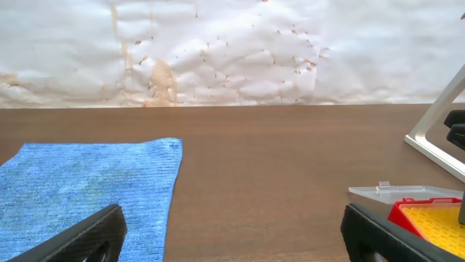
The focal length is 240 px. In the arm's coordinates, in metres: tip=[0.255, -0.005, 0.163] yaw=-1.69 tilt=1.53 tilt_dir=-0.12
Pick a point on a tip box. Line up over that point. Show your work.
Tip box: at (432, 223)
Spot straight below the gripper: below the picture
Offset right in the picture: about 0.204 m
Offset up in the picture: about 0.108 m
Picture right, in the arm's axes = (cos(yaw), sin(yaw)) = (cos(-1.69), sin(-1.69)) = (-0.119, -0.993)
Picture up, in the arm's axes = (-sin(yaw), cos(yaw)) = (0.993, -0.119)
Move = offset right * picture right + offset up * picture up = 0.204 * (-0.119, -0.993) + 0.108 * (0.993, -0.119) = (0.083, -0.215) m
Goal = tip + move = (0.255, -0.005) + (0.083, -0.215) = (0.338, -0.220) m
Distance to move = sqrt(0.083^2 + (-0.215)^2) = 0.230 m
Lined up already (within 0.02 m)? 0.230 >= 0.02, so no
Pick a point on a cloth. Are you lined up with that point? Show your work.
Cloth: at (80, 193)
Spot straight below the gripper: below the picture
Offset right in the picture: about -0.220 m
Offset up in the picture: about 0.172 m
Picture right, in the arm's axes = (cos(yaw), sin(yaw)) = (cos(-1.69), sin(-1.69)) = (-0.119, -0.993)
Picture up, in the arm's axes = (-sin(yaw), cos(yaw)) = (0.993, -0.119)
Move = offset right * picture right + offset up * picture up = -0.220 * (-0.119, -0.993) + 0.172 * (0.993, -0.119) = (0.197, 0.198) m
Goal = tip + move = (0.255, -0.005) + (0.197, 0.198) = (0.452, 0.193) m
Distance to move = sqrt(0.197^2 + 0.198^2) = 0.279 m
Lined up (within 0.02 m)? 0.279 >= 0.02, so no
